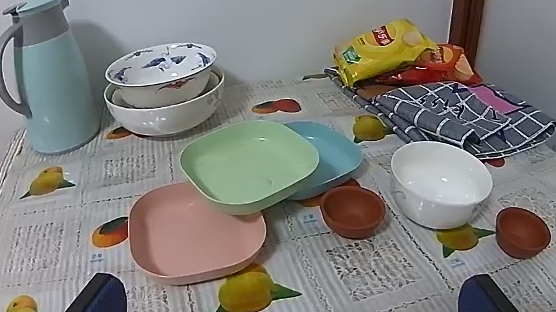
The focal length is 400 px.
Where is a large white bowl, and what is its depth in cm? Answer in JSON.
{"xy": [169, 84], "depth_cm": 52.8}
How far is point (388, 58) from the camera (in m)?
0.677
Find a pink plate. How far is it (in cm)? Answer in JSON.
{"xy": [183, 241], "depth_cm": 41.0}
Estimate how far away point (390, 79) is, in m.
0.716
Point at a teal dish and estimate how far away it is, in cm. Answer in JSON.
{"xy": [337, 154], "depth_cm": 53.6}
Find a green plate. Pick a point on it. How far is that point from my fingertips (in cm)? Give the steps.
Where the fingertips would meet: at (293, 268), depth ≈ 13.1 cm
Green plate: at (247, 165), depth ≈ 47.4 cm
Ahead = object depth − fingertip depth = 47.4 − 13.1 = 34.3 cm
Right of the fingertips ≈ -5.5 cm
Down from the fingertips ≈ -3.3 cm
Distance = √(ahead² + right² + down²) = √(34.3² + (-5.5)² + (-3.3)²) = 34.9 cm
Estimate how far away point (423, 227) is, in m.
0.438
